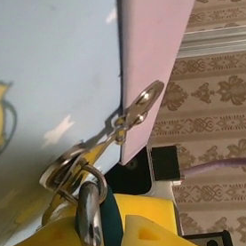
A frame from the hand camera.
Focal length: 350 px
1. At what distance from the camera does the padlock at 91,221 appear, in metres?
0.076 metres
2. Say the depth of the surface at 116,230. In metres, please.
0.085 metres
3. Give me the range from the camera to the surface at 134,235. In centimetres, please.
8.1 centimetres
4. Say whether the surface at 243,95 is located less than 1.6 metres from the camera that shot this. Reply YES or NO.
YES
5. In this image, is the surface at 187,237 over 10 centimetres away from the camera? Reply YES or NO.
YES
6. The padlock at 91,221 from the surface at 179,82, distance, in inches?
28.6 inches
